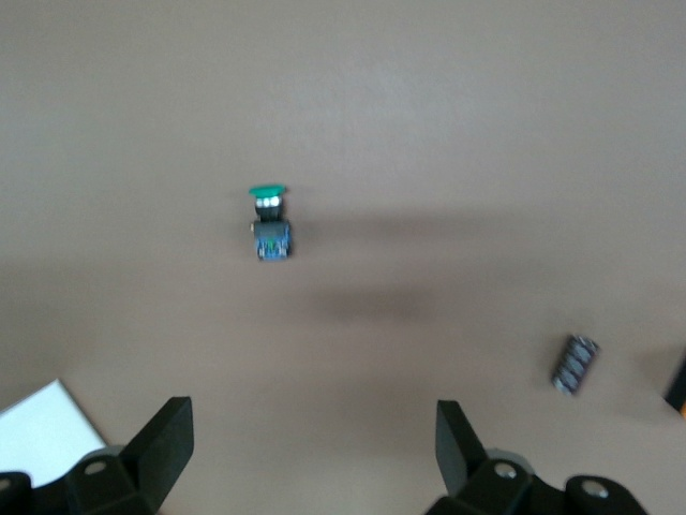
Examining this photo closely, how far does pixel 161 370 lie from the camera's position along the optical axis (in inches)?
20.36

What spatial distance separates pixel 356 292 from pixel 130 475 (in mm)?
368

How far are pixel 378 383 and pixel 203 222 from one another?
0.913 feet

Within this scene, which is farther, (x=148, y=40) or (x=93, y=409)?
(x=93, y=409)

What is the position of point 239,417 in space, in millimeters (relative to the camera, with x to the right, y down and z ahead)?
(-134, 201, 523)

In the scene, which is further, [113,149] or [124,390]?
[124,390]

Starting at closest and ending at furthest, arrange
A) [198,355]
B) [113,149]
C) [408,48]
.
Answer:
1. [408,48]
2. [113,149]
3. [198,355]

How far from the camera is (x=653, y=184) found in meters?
0.422

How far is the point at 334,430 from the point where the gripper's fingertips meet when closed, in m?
0.385

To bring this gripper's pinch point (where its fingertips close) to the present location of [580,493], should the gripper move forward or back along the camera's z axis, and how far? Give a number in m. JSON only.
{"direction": "back", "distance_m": 0.069}

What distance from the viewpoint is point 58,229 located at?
484 mm

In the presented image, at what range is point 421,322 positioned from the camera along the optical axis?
18.70 inches

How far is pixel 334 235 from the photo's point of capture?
461 millimetres

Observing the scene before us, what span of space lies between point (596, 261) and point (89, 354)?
2.005 feet

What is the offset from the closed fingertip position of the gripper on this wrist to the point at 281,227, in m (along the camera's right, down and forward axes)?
(-0.057, -0.092, 0.273)

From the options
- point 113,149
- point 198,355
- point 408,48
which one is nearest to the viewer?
point 408,48

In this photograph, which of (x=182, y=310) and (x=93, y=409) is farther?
(x=93, y=409)

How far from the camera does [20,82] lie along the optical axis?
0.449m

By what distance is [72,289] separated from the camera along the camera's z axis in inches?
19.73

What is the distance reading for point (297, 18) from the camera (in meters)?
0.412

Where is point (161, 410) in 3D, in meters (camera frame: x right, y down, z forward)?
(-0.061, 0.050, 0.137)

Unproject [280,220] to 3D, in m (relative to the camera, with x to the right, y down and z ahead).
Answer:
(-0.070, -0.041, 0.446)

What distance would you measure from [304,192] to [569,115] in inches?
11.08

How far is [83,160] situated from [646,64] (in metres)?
0.595

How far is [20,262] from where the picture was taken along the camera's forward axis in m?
0.498

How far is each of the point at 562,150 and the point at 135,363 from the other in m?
0.551

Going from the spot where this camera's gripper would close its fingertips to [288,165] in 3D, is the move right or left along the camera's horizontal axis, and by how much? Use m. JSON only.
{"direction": "left", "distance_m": 0.050}
